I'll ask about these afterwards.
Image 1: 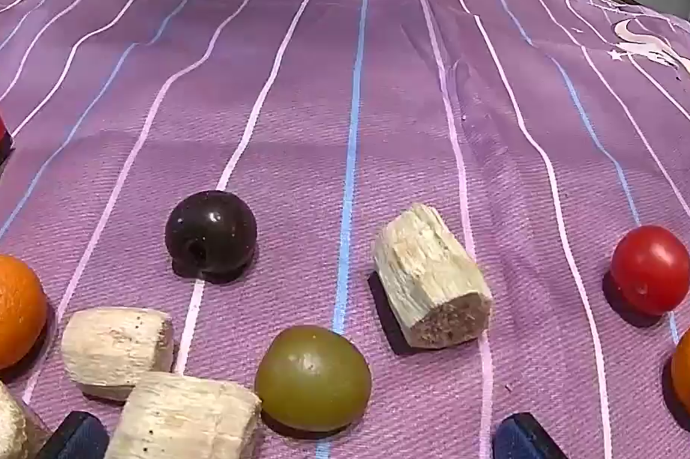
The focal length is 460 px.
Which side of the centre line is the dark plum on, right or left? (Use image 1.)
left

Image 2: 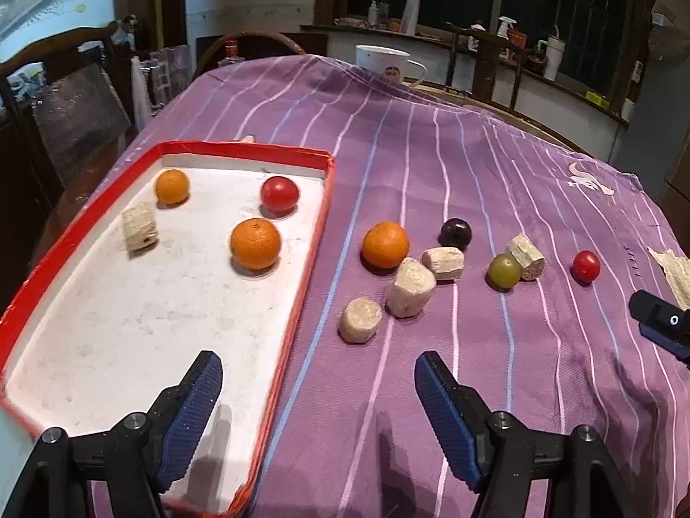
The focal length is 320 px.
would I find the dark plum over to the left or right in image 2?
right

